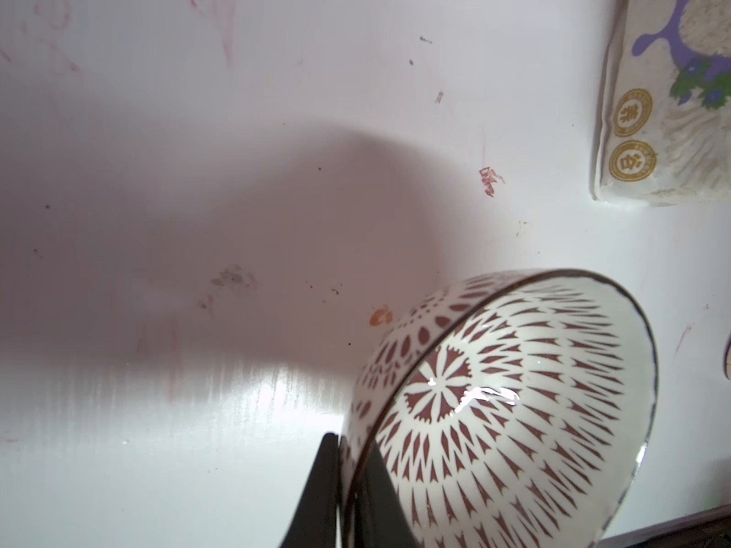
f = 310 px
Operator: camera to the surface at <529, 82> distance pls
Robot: It's 18 cm away.
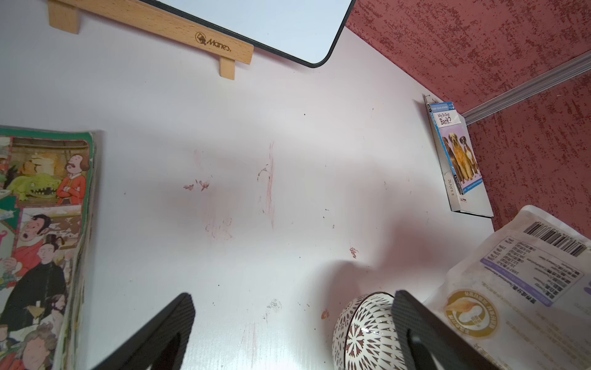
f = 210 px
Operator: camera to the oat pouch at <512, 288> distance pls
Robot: It's 19 cm away.
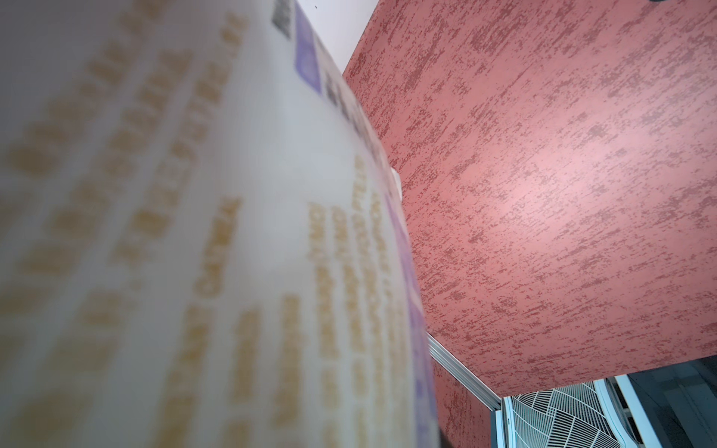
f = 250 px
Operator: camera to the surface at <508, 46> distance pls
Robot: It's 44 cm away.
